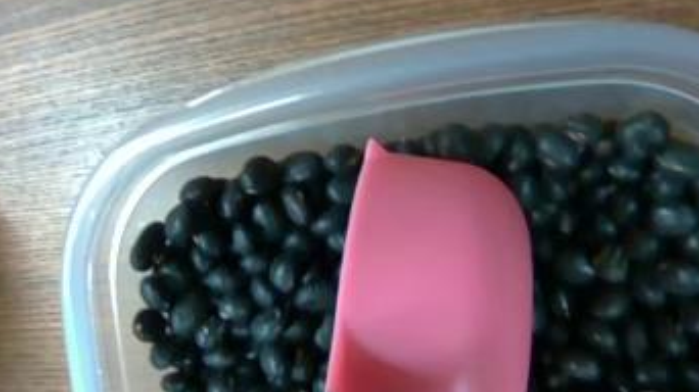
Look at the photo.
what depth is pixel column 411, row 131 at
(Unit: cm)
~14.9 cm

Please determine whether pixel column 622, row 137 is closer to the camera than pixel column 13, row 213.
Yes

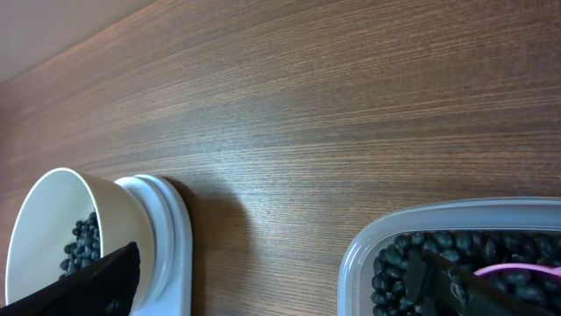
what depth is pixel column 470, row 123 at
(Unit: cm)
~19.4 cm

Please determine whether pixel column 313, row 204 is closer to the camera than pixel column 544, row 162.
No

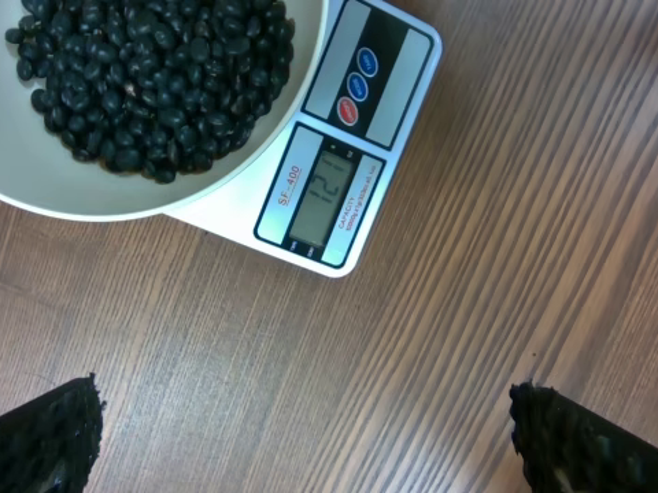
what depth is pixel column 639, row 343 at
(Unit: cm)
~29.7 cm

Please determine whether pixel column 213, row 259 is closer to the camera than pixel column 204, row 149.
No

